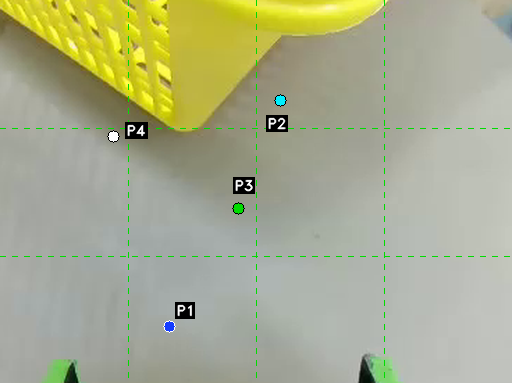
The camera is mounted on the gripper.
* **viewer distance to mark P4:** 25.7 centimetres
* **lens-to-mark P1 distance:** 24.1 centimetres
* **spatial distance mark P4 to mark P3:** 7.6 centimetres
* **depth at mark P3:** 26.2 centimetres
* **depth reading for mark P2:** 28.1 centimetres
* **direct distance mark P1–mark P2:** 13.7 centimetres
